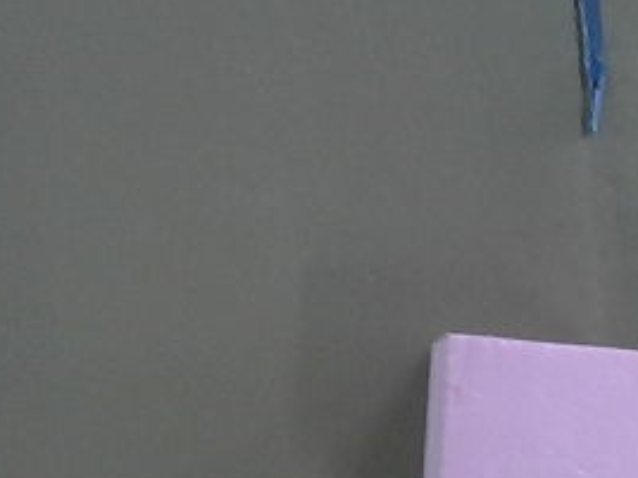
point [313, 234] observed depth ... 362 millimeters
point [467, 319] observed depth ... 356 millimeters
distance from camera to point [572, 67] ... 368 millimeters
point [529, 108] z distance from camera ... 366 millimeters
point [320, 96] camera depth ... 368 millimeters
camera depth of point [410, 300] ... 358 millimeters
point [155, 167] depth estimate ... 366 millimeters
